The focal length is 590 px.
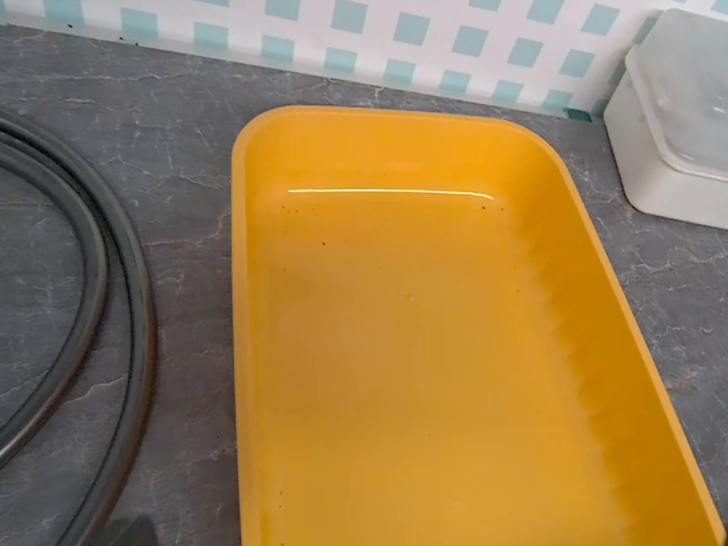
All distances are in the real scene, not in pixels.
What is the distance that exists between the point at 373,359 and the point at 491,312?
100 mm

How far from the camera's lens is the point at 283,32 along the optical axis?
54.6 cm

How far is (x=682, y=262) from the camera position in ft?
1.686

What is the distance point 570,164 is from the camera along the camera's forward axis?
551 mm

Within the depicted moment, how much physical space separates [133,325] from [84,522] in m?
0.102

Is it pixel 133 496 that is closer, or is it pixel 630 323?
pixel 133 496

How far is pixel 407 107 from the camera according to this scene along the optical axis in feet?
1.768

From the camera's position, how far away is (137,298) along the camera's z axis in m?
0.377

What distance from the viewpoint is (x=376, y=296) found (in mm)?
423

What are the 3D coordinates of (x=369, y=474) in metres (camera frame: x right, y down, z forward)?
(0.006, 0.110, 0.359)

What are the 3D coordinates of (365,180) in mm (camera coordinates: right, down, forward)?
(4, -69, 460)

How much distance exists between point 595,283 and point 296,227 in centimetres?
21.7

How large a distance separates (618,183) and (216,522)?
445 mm

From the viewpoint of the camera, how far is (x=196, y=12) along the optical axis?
1.742 ft

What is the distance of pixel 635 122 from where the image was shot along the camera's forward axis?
1.732ft

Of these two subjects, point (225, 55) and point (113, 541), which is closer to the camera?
point (113, 541)

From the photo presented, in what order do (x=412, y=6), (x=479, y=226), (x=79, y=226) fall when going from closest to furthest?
(x=79, y=226) < (x=479, y=226) < (x=412, y=6)

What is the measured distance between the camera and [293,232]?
1.430 feet

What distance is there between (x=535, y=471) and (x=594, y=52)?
40.3cm

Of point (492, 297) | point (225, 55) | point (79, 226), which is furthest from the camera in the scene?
point (225, 55)

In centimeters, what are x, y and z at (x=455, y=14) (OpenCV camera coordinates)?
(8.8, -22.9, 53.3)

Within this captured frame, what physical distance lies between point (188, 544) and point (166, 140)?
27.0cm

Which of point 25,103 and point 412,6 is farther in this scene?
point 412,6
